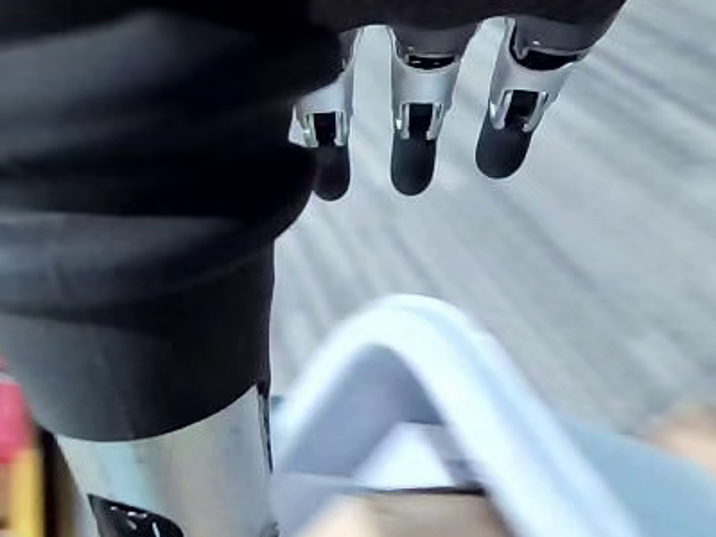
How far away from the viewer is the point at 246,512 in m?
0.072

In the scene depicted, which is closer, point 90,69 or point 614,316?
point 90,69

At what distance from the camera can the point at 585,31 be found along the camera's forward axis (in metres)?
0.114

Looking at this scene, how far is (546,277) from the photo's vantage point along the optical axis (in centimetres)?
84.8

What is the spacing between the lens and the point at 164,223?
50 millimetres

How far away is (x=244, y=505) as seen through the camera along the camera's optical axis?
7.1 centimetres

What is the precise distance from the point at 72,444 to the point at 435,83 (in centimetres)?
14.1

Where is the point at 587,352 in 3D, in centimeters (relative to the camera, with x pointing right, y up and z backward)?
(31.5, -11.7, -76.0)

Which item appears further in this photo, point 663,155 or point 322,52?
point 663,155

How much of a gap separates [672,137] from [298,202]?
2.694 feet

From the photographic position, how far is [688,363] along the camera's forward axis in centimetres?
65.4

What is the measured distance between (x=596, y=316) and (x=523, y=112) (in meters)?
0.671

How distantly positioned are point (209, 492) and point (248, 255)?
0.032 meters

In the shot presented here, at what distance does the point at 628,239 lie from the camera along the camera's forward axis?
0.759m

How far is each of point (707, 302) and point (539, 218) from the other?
0.936 ft

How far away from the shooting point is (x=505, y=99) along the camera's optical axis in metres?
0.162

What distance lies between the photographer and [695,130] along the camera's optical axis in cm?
73.1

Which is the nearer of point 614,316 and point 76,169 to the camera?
point 76,169

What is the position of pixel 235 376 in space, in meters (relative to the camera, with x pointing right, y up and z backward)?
(-0.015, -0.013, -0.064)

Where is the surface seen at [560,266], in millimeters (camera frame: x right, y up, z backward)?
(301, 1, -831)

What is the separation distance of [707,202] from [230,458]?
30.29 inches
